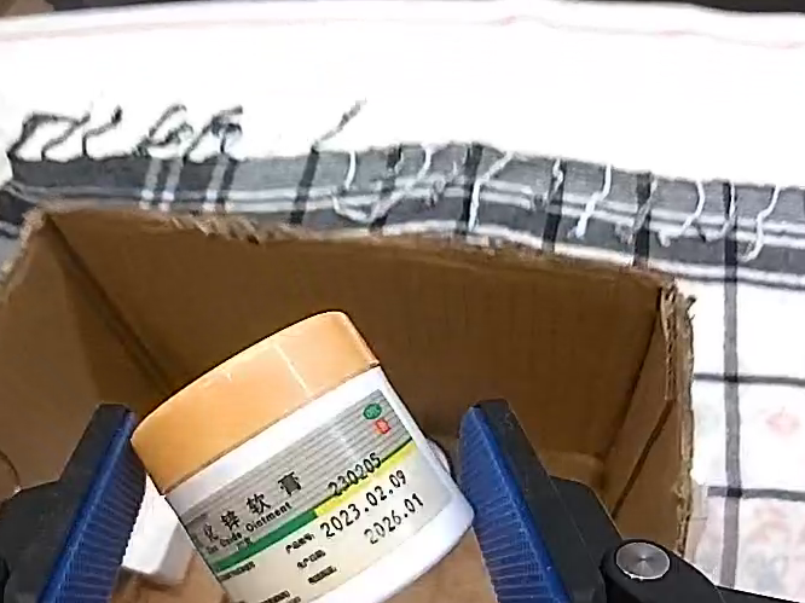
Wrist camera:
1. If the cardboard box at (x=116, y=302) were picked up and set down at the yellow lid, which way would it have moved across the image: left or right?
right
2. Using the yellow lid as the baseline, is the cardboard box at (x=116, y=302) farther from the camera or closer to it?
farther
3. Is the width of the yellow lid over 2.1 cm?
no
